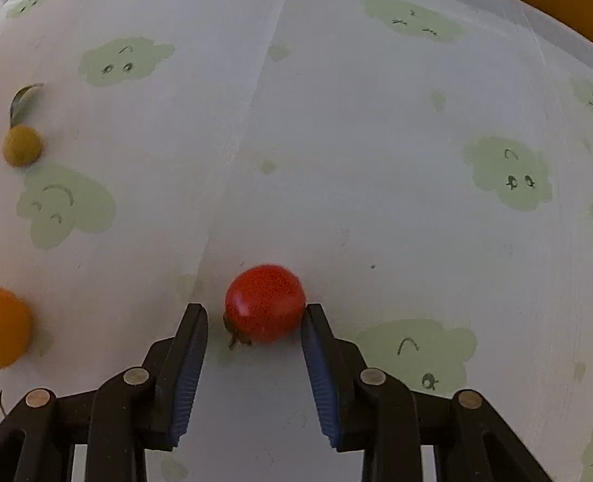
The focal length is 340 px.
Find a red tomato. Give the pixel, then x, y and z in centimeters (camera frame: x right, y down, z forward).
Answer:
(265, 302), at (-1.0, 2.1, 11.1)

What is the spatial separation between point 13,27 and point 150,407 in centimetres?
34.3

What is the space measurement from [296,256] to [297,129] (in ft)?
0.200

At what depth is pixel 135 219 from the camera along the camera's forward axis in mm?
137

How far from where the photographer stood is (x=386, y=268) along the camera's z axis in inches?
5.39

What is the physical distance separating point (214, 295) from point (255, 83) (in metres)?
0.109

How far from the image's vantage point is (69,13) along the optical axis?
177 mm

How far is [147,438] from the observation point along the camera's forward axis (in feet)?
0.202

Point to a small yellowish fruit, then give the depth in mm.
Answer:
(22, 145), 129 mm

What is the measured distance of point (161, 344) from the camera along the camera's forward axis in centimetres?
9.2

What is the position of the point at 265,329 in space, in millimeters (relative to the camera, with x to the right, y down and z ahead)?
(-10, 31, 112)

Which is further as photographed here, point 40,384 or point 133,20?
point 133,20

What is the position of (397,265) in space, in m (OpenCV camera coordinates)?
(0.043, 0.011, 0.137)

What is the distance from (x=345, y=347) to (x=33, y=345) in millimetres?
139

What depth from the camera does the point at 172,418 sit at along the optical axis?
0.066 m

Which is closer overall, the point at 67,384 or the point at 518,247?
the point at 67,384

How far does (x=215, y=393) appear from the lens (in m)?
0.119

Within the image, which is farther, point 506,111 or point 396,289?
point 506,111

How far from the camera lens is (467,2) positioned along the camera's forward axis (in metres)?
0.197
